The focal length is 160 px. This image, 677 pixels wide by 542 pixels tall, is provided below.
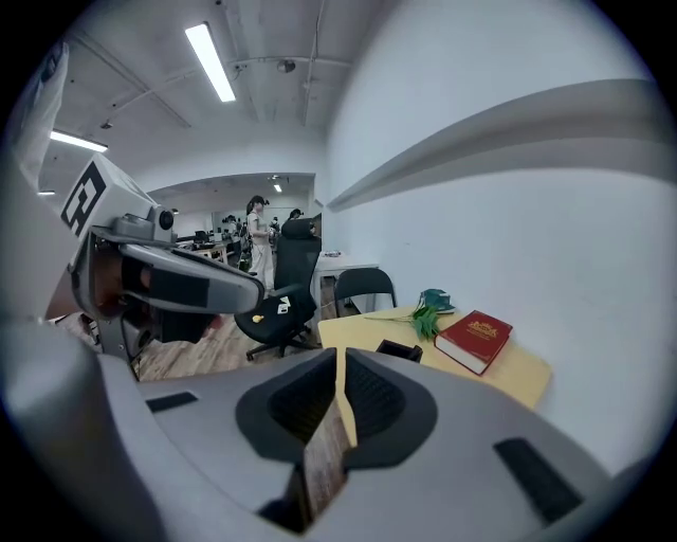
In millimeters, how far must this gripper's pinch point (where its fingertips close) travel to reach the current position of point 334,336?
470

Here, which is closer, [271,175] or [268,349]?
[268,349]

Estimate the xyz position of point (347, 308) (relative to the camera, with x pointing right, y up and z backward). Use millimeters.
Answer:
(91, -531, -2245)

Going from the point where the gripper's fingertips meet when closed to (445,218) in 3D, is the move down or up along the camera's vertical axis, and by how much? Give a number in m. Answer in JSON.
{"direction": "up", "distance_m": 0.313}

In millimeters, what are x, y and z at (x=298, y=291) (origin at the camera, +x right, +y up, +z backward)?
(-266, -127, -982)

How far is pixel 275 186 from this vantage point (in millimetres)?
4213

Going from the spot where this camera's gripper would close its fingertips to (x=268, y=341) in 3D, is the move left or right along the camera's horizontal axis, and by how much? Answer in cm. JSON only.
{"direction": "left", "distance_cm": 48.0}

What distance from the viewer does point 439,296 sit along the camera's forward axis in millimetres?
656

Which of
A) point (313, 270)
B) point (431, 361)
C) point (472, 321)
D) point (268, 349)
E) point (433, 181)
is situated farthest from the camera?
point (268, 349)

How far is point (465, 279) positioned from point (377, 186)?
1108 mm

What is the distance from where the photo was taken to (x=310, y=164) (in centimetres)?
286.9

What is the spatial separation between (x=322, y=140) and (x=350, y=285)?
3.31 m

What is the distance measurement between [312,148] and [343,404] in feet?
12.47

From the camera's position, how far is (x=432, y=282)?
814mm

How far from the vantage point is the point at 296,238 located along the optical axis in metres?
1.35

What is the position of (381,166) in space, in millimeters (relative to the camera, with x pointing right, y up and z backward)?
(270, 704, -947)

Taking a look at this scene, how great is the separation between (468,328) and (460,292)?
0.780ft

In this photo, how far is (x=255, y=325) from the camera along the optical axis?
41.12 inches

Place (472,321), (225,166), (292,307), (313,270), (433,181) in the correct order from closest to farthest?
(472,321) → (433,181) → (292,307) → (313,270) → (225,166)

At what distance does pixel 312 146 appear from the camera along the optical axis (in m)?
2.77

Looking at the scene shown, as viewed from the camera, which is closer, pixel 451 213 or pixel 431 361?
pixel 431 361

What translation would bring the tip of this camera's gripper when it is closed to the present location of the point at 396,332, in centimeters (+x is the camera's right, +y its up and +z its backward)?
(20.6, -17.0, -43.6)

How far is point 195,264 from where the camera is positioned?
8.8 centimetres

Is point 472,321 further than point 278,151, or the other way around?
point 278,151

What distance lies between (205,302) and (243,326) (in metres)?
1.21

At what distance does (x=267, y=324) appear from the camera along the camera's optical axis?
1070mm

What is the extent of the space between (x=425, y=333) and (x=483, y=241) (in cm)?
43.2
